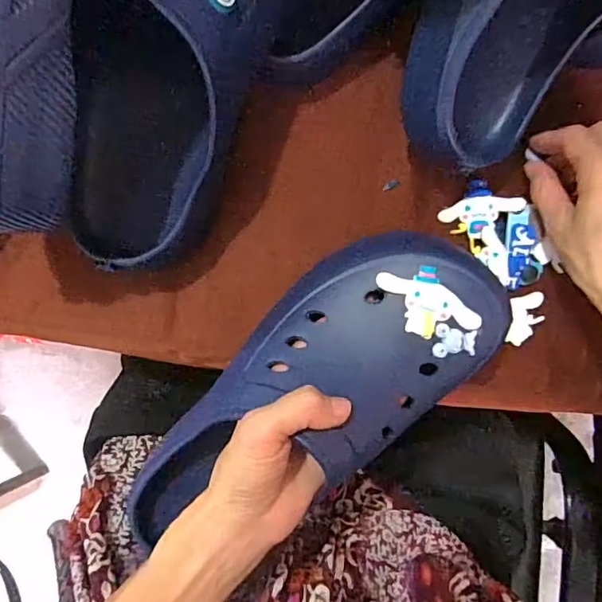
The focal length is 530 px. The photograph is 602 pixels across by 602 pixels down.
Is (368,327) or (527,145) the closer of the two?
(368,327)

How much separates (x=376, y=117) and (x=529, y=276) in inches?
6.46

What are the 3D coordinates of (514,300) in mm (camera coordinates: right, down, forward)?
(151, 0, 374)

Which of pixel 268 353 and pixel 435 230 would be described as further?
pixel 435 230

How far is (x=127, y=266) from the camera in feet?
1.14

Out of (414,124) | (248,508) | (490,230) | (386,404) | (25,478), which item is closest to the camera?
(248,508)

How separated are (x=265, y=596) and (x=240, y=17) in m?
0.38

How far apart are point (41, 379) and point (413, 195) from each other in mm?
899

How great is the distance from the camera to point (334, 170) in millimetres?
394

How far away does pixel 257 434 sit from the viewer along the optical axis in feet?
0.87

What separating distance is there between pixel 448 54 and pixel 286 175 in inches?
5.36

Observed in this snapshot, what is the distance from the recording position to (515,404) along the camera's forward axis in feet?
1.26

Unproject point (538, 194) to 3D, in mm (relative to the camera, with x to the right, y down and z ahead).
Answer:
(166, -74, 370)

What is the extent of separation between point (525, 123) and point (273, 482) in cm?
28.7

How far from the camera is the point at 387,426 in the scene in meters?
0.31

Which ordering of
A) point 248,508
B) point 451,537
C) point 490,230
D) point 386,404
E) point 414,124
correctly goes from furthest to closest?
point 451,537
point 490,230
point 414,124
point 386,404
point 248,508

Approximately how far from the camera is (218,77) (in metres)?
0.33

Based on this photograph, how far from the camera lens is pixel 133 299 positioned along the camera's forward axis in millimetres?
385

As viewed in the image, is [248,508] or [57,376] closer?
[248,508]

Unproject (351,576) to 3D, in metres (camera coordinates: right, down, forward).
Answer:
(0.040, 0.215, 0.414)

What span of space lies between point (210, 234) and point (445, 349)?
0.18 metres

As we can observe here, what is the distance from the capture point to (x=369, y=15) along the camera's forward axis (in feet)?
1.18

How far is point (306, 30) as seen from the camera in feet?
1.17
